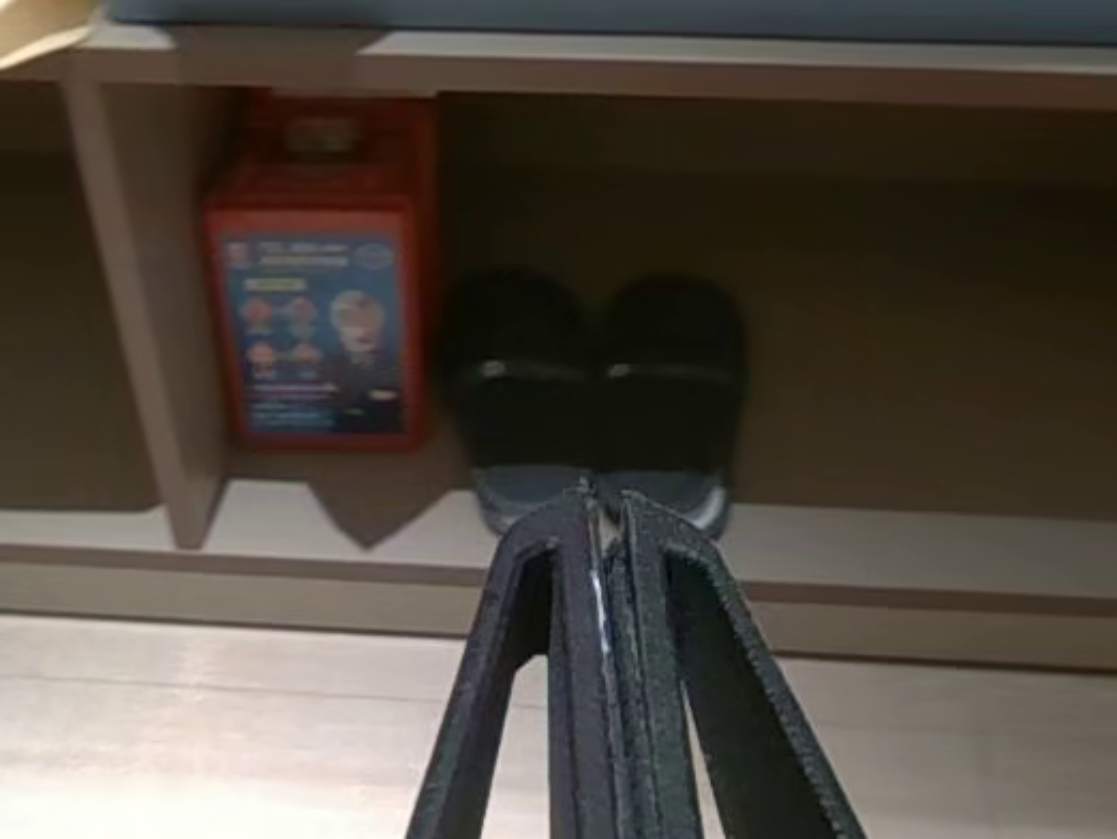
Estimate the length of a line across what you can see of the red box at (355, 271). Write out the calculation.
Actual size ≈ 14.6 cm
Endpoints: (210, 271), (435, 271)
Size in the image = 435 - 210 = 225 px
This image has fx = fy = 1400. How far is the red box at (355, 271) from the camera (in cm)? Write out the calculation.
Depth = focal length · actual size / size in the image = 1400 · 14.6 / 225 = 90.8 cm
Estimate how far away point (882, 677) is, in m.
0.956
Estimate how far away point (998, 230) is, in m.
1.180
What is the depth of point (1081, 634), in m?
0.925
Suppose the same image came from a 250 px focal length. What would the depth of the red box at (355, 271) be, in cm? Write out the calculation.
Depth = focal length · actual size / size in the image = 250 · 14.6 / 225 = 16.2 cm
